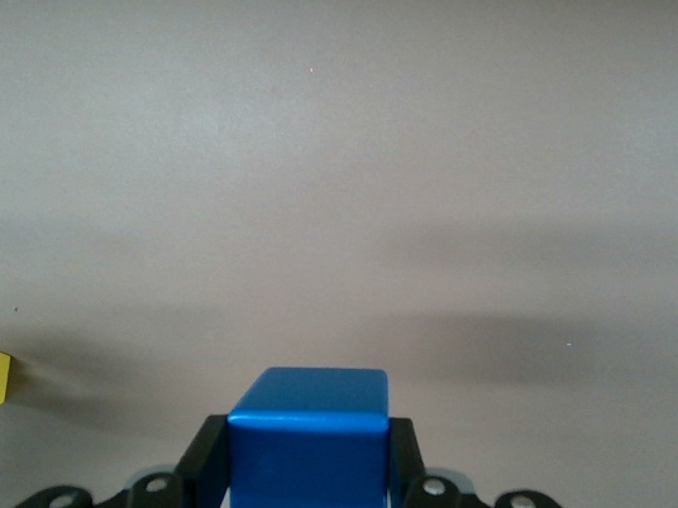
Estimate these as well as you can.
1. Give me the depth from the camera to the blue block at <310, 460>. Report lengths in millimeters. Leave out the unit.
139
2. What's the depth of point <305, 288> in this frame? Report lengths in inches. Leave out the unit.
15.7
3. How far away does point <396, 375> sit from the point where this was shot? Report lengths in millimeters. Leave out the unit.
402
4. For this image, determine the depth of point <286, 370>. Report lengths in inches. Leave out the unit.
6.8
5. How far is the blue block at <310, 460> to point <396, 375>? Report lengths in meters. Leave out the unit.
0.273
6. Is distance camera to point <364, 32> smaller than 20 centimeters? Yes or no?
No
